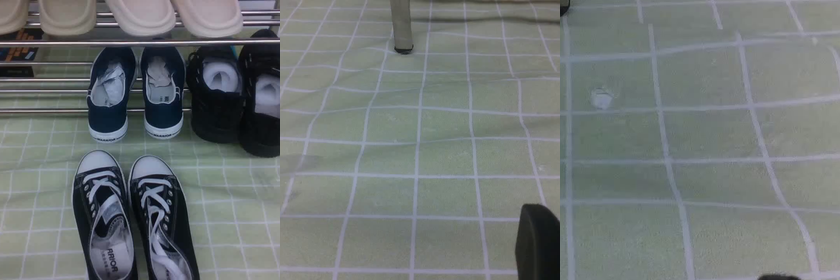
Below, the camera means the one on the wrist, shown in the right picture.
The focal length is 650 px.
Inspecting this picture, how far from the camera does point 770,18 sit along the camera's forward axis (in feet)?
1.34

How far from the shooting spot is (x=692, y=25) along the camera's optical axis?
39.9cm

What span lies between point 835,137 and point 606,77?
12.2 cm

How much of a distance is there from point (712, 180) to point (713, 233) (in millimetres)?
32

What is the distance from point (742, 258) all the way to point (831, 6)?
0.21 meters

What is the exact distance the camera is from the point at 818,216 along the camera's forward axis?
11.49 inches

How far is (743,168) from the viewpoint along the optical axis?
31.1 centimetres

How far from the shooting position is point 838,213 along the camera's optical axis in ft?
0.97

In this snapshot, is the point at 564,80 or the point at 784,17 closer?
the point at 564,80

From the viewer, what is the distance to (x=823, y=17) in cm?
41.5

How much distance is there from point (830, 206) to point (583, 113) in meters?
0.13

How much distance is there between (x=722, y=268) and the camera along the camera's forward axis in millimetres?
266

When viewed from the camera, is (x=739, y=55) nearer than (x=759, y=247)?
No

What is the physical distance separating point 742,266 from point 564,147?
0.349ft

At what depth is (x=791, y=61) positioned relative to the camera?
0.37 metres

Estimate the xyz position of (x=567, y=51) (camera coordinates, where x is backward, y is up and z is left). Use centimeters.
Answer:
(-37.1, 5.1, 7.6)

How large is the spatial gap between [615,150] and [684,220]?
0.179 ft

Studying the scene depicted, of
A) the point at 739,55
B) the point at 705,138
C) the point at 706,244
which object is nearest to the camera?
the point at 706,244

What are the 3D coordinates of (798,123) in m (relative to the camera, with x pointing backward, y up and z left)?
(-0.337, 0.008, -0.048)

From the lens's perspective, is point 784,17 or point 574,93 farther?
point 784,17

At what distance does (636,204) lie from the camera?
0.945 ft

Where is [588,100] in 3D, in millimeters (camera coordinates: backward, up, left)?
(-340, 21, 58)

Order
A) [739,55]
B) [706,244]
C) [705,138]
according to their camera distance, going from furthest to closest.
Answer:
[739,55] > [705,138] > [706,244]
